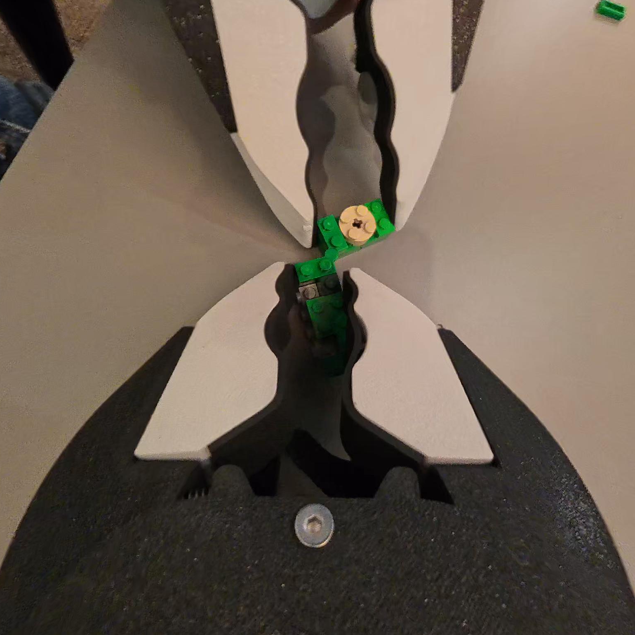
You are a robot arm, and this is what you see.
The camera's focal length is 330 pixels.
How far away does point 564,23 sit from the point where this was shot (mm)?
188 mm
Camera distance of point 205,415 (mm)?
71 mm
Am I right that point 316,488 is closer to the camera than point 610,185, or not?
yes
Could you check if point 42,225 is closer to the camera than 83 mm?
no
Tell me how far into the scene point 446,433 sits, measured from the camera. Give it in mm.
68 mm
At what distance from the camera does point 444,288 appear (mm)?
158 mm
Using depth, how far is point 610,185 from point 564,23 (mm)?
107 mm
Estimate how far point 205,415 lies from point 446,433 in the physical scene. Give it in mm.
49 mm
